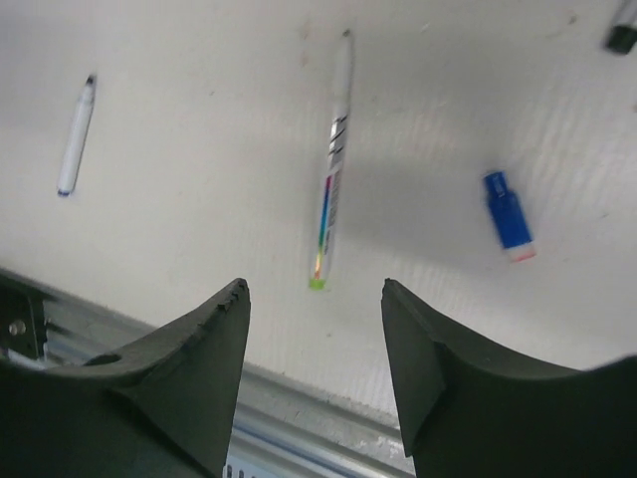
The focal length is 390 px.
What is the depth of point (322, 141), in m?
0.201
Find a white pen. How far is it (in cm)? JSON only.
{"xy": [67, 179], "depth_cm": 26.9}
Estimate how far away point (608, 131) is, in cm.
15.6
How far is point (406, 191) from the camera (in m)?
0.192
